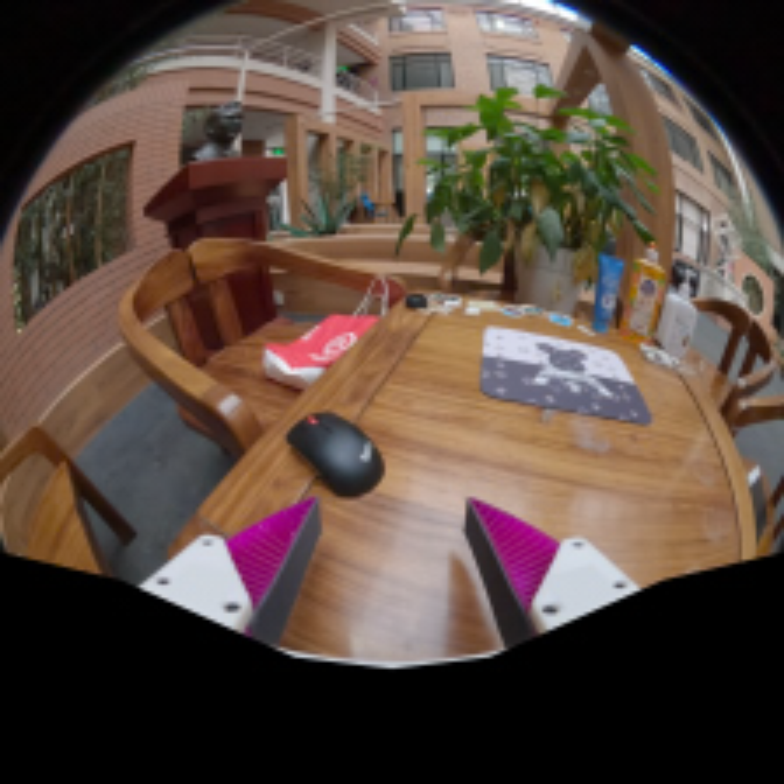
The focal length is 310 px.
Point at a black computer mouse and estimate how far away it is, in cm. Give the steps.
Position in the image: (337, 453)
Edge pixels: (316, 474), (358, 432)
Span in pixels = sqrt((358 - 316)^2 + (474 - 432)^2) = 59 px
True span: about 5.1 cm
Depth = focal length * true span / span in pixels = 310 * 5.1 / 59 = 26.8 cm
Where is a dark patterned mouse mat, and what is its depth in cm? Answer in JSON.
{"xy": [565, 372], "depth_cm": 38.4}
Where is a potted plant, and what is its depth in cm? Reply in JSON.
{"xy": [533, 194], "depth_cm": 72.6}
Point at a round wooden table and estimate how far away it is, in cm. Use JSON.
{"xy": [439, 474], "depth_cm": 26.0}
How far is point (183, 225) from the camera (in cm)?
102.7
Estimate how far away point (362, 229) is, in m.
2.821
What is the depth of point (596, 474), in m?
0.242
